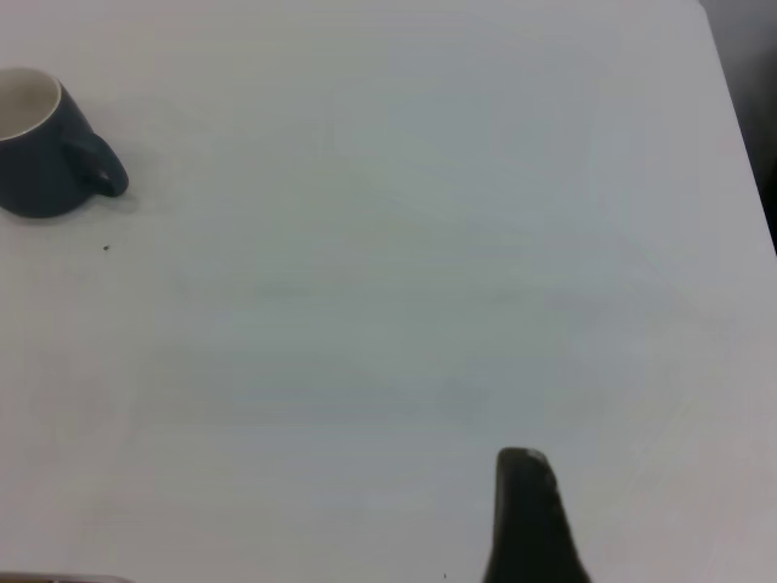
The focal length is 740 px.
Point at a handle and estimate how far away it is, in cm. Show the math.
Position in the image: (98, 169)
Edge pixels: (80, 134), (111, 196)
Size in pixels = √((111 - 80)² + (196 - 134)²) = 69 px
True size ≈ 5.4 cm
Depth = focal length × true size / size in pixels = 740 × 5.4 / 69 = 57.9 cm
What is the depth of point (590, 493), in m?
0.468
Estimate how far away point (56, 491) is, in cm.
47.4
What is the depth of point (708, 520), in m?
0.458
